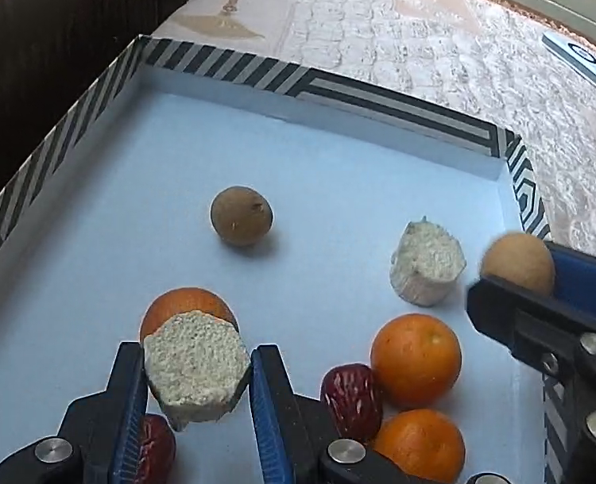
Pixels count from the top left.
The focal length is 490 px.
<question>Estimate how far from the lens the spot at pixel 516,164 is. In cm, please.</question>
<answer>25.3 cm</answer>
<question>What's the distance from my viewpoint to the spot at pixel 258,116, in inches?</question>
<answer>10.6 in</answer>
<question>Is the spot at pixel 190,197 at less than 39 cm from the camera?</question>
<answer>yes</answer>
